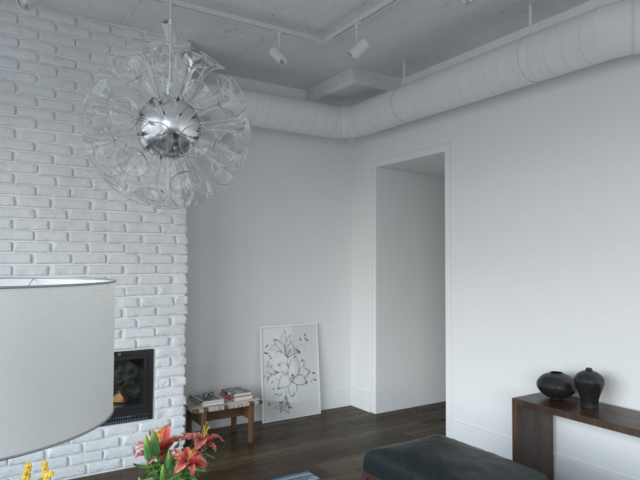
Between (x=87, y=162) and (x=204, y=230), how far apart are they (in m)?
1.32

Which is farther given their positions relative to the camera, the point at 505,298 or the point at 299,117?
the point at 299,117

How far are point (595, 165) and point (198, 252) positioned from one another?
3228 millimetres

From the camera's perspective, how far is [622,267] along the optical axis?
3435 mm

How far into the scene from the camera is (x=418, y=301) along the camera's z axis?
5.80 metres

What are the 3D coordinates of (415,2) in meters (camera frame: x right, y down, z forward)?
(0.64, -1.58, 3.70)

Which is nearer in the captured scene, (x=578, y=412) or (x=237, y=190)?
(x=578, y=412)

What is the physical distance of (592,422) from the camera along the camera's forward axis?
3131 millimetres

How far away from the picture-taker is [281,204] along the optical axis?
5410 millimetres

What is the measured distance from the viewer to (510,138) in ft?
13.7

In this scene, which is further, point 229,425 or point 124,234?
point 229,425

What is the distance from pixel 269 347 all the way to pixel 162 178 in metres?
1.95

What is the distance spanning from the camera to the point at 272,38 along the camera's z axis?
169 inches

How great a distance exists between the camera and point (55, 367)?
700mm

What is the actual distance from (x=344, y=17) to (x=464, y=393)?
3.04 metres

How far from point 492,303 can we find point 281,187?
2.29 m

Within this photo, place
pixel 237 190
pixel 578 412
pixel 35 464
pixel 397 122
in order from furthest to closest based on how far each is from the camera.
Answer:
pixel 237 190 > pixel 397 122 > pixel 35 464 > pixel 578 412

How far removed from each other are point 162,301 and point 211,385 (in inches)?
46.6

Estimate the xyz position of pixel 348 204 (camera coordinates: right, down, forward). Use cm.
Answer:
(30, -38, 584)

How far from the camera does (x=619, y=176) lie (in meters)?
3.46

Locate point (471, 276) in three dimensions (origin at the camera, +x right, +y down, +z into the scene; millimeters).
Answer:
(1219, 294, 4456)

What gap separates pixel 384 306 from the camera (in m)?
5.55

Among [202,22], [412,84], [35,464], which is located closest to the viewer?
[35,464]
